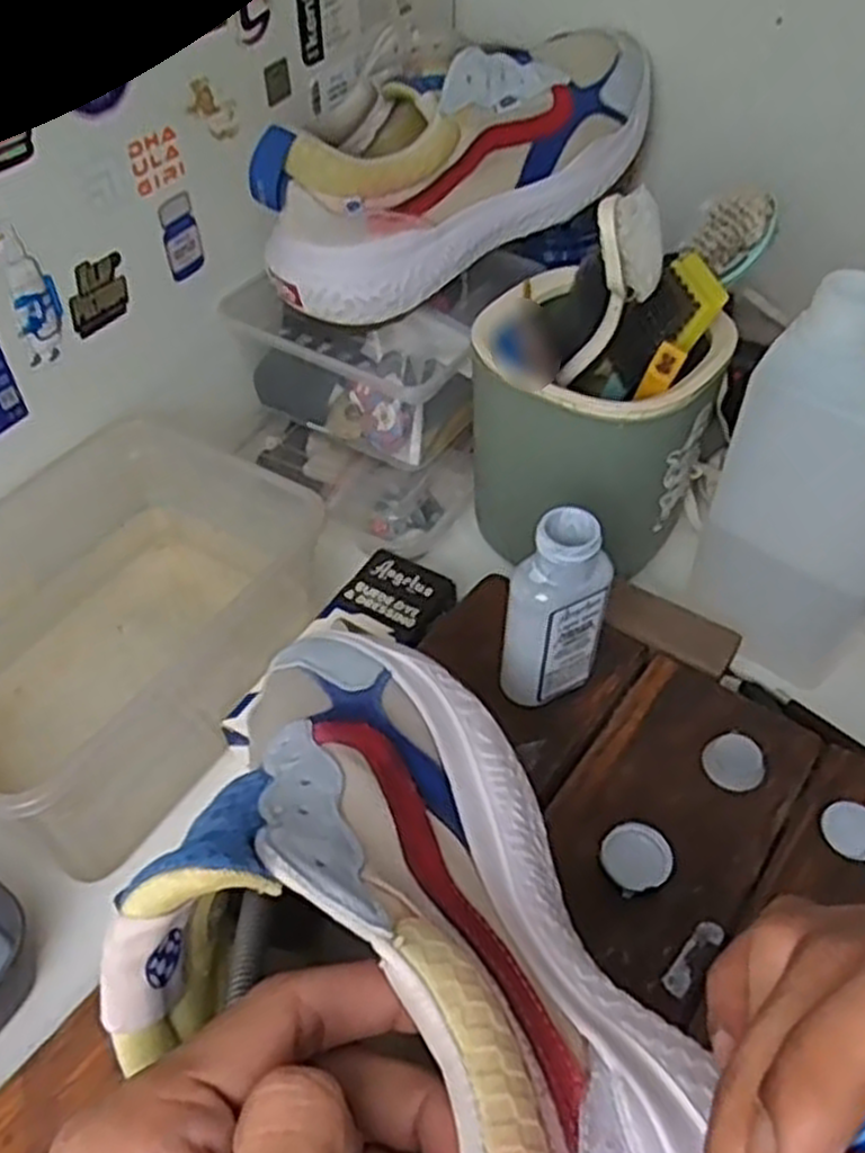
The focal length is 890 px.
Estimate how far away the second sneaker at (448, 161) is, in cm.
54.7
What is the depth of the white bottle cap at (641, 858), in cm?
38.0
